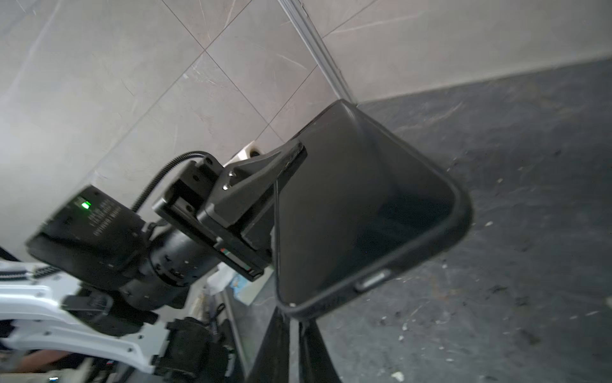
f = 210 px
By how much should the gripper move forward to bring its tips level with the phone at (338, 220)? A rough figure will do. 0.01 m
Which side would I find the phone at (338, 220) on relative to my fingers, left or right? right
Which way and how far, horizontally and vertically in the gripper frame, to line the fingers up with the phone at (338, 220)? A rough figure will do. right: 0.02 m and up: 0.04 m
